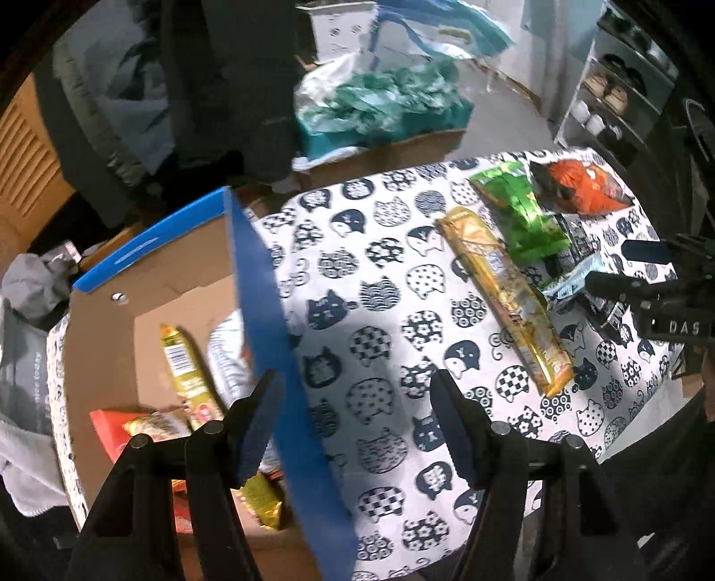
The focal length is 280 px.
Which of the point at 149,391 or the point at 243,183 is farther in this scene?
the point at 243,183

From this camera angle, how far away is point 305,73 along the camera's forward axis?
0.401 meters

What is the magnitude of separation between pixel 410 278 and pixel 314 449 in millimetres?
181

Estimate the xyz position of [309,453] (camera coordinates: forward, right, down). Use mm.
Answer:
(164, -32, 104)

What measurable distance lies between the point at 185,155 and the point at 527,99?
5.658 feet

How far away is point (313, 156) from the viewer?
0.407 metres

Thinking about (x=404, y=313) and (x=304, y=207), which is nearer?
(x=404, y=313)

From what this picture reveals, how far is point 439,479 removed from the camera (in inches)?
7.44

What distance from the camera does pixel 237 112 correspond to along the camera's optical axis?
295 mm

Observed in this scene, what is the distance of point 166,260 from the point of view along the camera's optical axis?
22.0 centimetres

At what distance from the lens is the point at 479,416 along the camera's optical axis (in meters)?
0.076

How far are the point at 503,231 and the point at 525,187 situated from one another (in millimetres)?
65

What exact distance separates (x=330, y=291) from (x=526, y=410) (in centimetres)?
22.5

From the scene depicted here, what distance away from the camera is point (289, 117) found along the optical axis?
1.094 ft

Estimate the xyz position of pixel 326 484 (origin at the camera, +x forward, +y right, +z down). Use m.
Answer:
(0.168, -0.022, 0.135)

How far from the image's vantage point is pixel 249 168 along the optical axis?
0.373 metres

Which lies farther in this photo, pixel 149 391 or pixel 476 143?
pixel 476 143

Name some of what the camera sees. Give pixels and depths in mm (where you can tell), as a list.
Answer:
- orange-and-black bag [586,183]
- yellow-gold packet [505,295]: 234 mm
- green packet [519,210]: 246 mm
- blue box [286,358]
